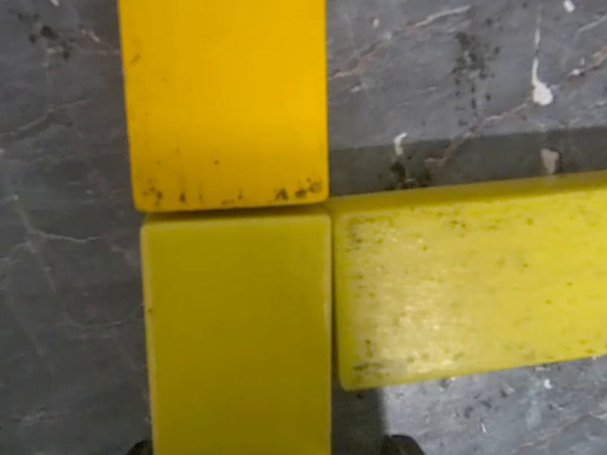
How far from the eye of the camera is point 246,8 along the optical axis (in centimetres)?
6.7

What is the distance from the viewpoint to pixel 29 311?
85 millimetres

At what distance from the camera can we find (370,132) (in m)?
0.090

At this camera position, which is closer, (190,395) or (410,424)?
(190,395)

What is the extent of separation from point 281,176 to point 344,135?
20mm

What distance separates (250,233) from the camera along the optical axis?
74 millimetres

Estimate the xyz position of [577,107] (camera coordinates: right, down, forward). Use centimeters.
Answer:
(5.1, -2.1, 9.6)

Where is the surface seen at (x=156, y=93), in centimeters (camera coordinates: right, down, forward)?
(-2.1, -1.8, 6.7)

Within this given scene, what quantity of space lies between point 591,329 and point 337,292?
0.151ft

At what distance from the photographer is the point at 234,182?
73 millimetres

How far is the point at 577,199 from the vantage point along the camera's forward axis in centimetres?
8.4

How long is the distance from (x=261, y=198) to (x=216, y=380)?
0.091 feet

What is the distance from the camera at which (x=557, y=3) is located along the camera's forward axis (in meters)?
0.091

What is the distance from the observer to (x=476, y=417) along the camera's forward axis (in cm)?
10.7

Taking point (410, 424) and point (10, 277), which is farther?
point (410, 424)

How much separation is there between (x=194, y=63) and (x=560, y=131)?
0.070m

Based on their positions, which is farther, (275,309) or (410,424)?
(410,424)

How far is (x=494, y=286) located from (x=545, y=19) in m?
0.046

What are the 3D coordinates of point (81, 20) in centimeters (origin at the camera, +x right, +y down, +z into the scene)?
(-3.6, -3.2, 7.6)

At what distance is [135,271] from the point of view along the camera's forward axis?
0.087 metres

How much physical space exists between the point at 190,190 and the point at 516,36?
0.211 ft
